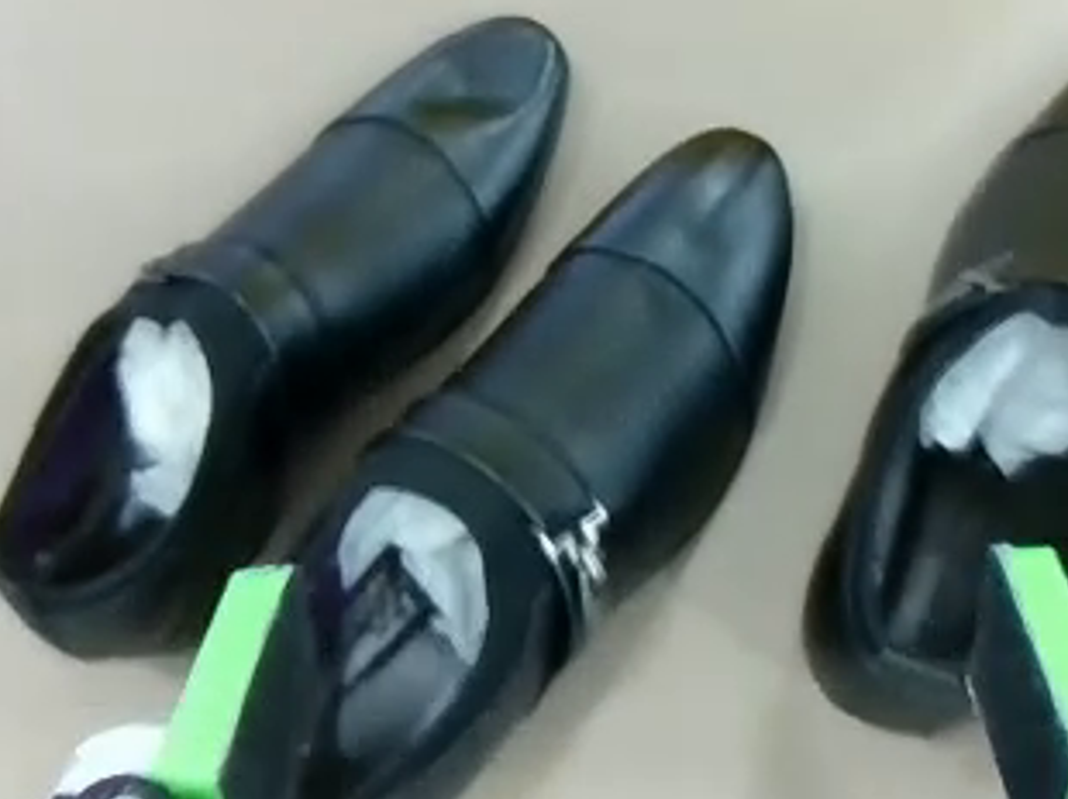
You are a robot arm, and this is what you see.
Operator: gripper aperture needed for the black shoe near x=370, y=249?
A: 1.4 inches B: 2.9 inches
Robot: B
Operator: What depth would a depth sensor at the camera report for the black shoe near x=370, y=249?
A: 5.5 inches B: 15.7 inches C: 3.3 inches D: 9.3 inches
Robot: B
